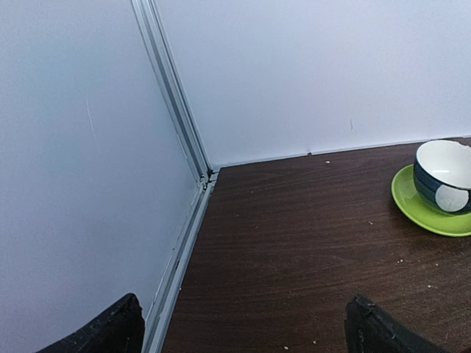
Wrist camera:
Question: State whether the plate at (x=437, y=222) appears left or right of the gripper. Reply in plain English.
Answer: Relative to my fingers, the plate is on my right.

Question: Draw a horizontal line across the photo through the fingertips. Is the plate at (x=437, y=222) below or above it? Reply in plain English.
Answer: In the photo, the plate at (x=437, y=222) is above the fingertips.

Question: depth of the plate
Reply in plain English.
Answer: From the lens, the plate is about 9.2 inches away.

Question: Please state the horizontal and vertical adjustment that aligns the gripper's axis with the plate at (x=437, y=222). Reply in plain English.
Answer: The in-plane displacement from the gripper axis to the plate at (x=437, y=222) amounts to 9.3 inches right and 2.1 inches down.

